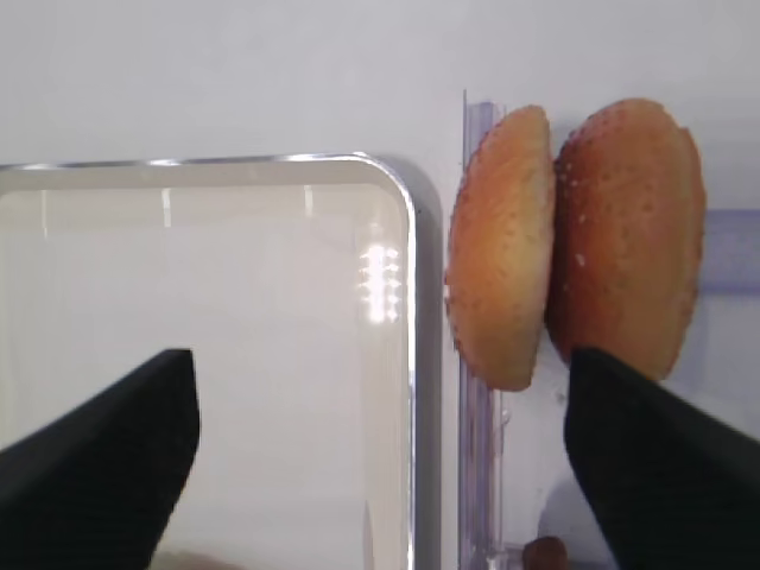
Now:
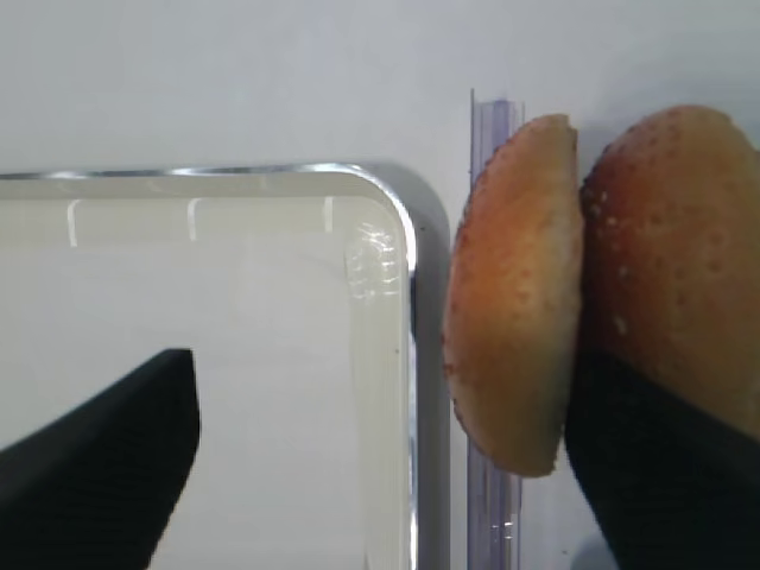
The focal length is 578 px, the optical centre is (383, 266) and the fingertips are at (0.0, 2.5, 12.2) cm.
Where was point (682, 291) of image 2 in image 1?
[625, 227]
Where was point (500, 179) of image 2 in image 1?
[492, 150]
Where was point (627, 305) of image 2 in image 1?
[585, 244]
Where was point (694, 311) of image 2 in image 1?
[634, 242]
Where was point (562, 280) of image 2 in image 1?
[540, 220]
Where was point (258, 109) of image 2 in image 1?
[272, 107]
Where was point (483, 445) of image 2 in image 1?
[477, 362]
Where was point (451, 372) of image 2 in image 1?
[453, 302]
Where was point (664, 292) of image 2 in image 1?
[612, 229]
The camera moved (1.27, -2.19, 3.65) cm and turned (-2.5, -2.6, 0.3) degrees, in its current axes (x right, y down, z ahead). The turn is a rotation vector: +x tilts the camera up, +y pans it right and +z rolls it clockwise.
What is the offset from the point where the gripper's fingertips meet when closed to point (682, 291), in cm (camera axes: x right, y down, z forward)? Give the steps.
Match in image 1: (625, 227)
Lens distortion: small
Without the rotation = (625, 227) rotated by (2.5, 2.6, -0.3) degrees = (657, 199)
Parallax in y = 199 − 291 = -92 px
Pixels from centre = 199 − 266 = -67 px
Depth = (focal length × move down − pixels from centre × move ahead) / parallax = (578 × (-2.19) − (-67) × 3.65) / (-92) = (-1265.82 − (-244.55)) / (-92) = -1021.27 / (-92) = 11.1 cm
Right of the camera = (x − centre x) × depth / focal length = (682 − 383) × 11.1 / 578 = 5.7 cm
Down from the camera = (y − centre y) × depth / focal length = (291 − 266) × 11.1 / 578 = 0.5 cm
Offset = (right, down, depth) − fingertips = (5.7, 0.5, 11.1) − (0.0, 2.5, 12.2) = (5.7, -2.0, -1.1) cm
Between the fingers? no
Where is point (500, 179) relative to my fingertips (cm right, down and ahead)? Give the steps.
Match in image 1: (492, 150)
Lens distortion: small
Without the rotation = (492, 150) rotated by (2.5, 2.6, -0.3) degrees = (520, 122)
Parallax in y = 122 − 179 = -57 px
Pixels from centre = 122 − 266 = -144 px
Depth = (focal length × move down − pixels from centre × move ahead) / parallax = (578 × (-2.19) − (-144) × 3.65) / (-57) = (-1265.82 − (-525.6)) / (-57) = -740.22 / (-57) = 13.0 cm
Right of the camera = (x − centre x) × depth / focal length = (500 − 383) × 13.0 / 578 = 2.6 cm
Down from the camera = (y − centre y) × depth / focal length = (179 − 266) × 13.0 / 578 = -2.0 cm
Offset = (right, down, depth) − fingertips = (2.6, -2.0, 13.0) − (0.0, 2.5, 12.2) = (2.6, -4.5, 0.8) cm
Between the fingers? no
